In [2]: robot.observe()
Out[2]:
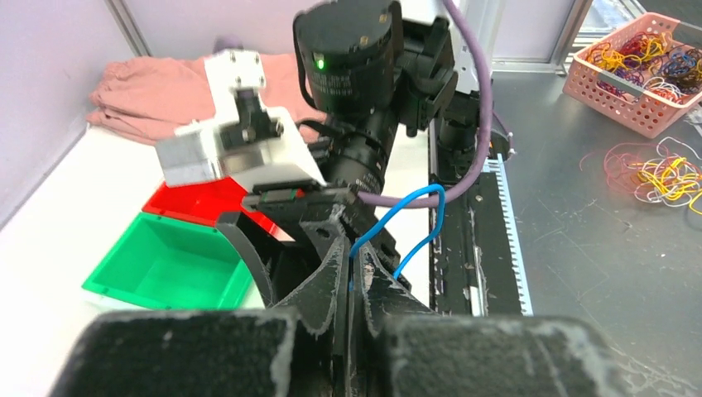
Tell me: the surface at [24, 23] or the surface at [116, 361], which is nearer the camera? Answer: That would be the surface at [116, 361].
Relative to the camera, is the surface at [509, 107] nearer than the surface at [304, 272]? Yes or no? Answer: no
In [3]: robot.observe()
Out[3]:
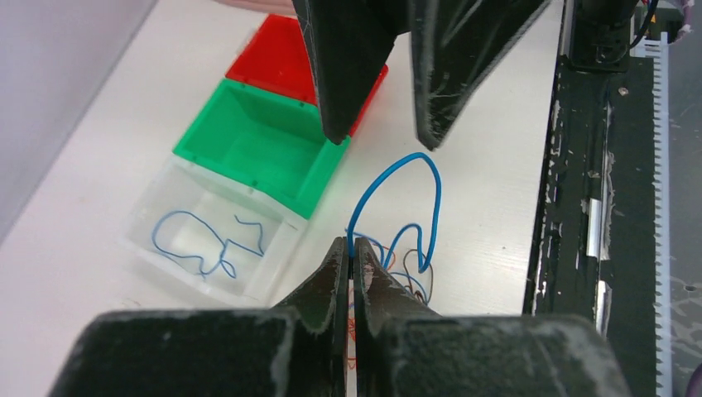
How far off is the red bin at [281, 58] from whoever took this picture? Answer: The red bin at [281, 58] sits about 537 millimetres away.
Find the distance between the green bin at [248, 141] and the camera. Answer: Looks like 514 millimetres.
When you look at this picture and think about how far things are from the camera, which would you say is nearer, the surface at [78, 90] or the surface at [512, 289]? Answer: Closer: the surface at [512, 289]
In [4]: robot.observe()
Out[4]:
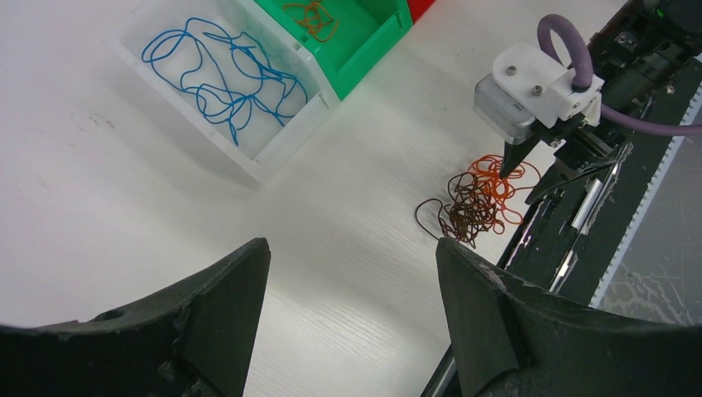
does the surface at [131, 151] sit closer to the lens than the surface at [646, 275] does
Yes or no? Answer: yes
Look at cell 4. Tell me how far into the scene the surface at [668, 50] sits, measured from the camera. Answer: It's roughly 226 millimetres from the lens.
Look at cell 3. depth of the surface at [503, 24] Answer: 140 millimetres, roughly.
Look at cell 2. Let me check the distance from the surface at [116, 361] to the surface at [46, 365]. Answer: Approximately 597 millimetres.
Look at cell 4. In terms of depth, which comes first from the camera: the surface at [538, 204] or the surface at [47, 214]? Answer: Pretty sure it's the surface at [47, 214].
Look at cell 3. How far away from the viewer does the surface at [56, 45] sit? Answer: Close to 553 millimetres.
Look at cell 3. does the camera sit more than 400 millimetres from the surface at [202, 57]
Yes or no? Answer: yes
